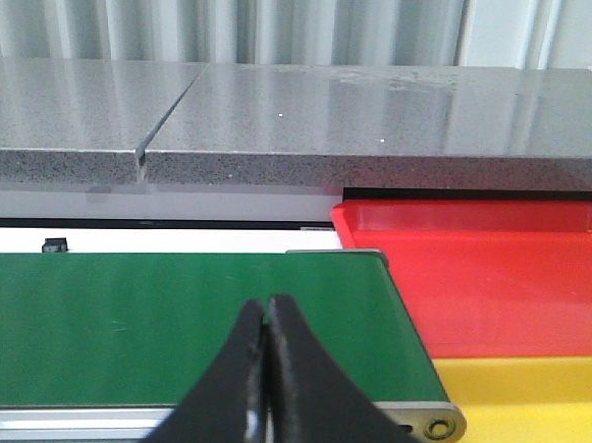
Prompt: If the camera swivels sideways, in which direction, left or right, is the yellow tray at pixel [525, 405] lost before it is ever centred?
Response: left

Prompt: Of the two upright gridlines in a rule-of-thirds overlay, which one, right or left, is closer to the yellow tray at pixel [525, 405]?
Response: right

